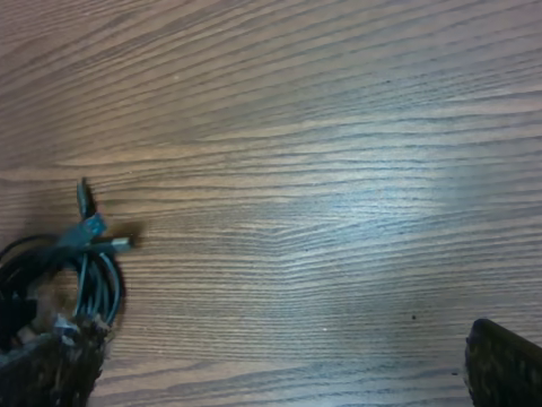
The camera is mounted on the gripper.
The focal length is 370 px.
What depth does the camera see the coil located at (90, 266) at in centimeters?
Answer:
29.5 cm
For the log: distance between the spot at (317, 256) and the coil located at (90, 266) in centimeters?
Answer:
18.0 cm
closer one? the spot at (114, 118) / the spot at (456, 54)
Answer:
the spot at (456, 54)
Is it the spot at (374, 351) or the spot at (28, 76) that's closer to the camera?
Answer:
the spot at (374, 351)
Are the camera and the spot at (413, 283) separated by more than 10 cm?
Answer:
yes
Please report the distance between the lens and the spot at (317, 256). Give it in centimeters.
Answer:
24.7 cm
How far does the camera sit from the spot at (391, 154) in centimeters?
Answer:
23.7 cm
